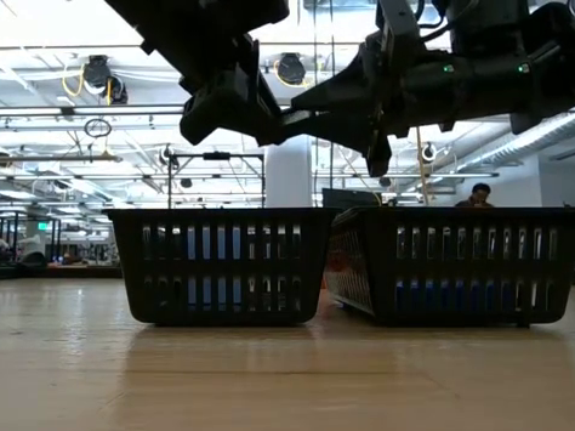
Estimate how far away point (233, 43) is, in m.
0.307
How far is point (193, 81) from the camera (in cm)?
33.6
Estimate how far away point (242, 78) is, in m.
0.282
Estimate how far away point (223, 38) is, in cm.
30.5
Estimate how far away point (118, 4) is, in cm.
29.4
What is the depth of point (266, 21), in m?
0.300
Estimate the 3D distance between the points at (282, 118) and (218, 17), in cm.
12.7
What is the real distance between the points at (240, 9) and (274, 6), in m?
0.025
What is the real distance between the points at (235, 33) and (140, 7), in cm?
7.3
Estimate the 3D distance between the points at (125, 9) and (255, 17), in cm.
9.7
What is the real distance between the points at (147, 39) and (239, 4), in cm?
7.8
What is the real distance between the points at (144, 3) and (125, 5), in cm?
1.6
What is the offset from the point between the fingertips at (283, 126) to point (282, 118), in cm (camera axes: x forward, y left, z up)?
1.0, 0.0, 1.1
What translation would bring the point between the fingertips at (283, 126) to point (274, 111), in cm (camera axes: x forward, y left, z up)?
0.4, 0.8, 1.7
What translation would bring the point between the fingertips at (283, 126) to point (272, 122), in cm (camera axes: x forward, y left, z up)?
-3.3, 1.3, -0.3
